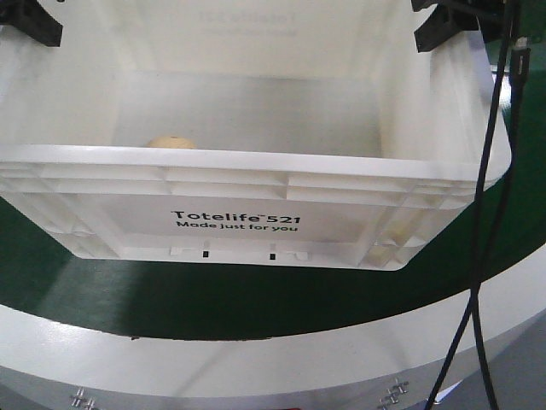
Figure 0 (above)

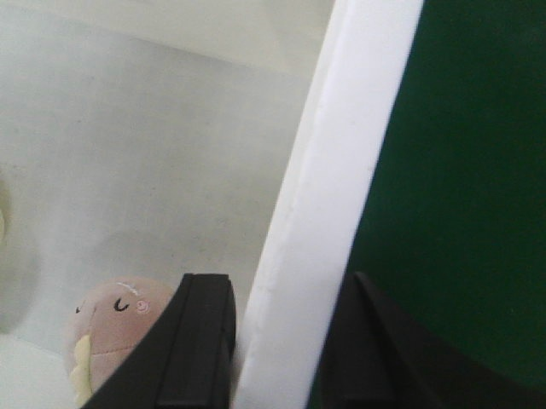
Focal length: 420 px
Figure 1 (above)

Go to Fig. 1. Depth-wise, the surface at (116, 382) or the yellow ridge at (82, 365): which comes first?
The surface at (116, 382).

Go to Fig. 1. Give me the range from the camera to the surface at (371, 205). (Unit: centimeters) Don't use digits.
Thirty-five centimetres.

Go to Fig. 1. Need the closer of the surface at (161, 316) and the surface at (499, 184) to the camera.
The surface at (161, 316).

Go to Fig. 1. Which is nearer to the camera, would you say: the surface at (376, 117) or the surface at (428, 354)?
The surface at (428, 354).

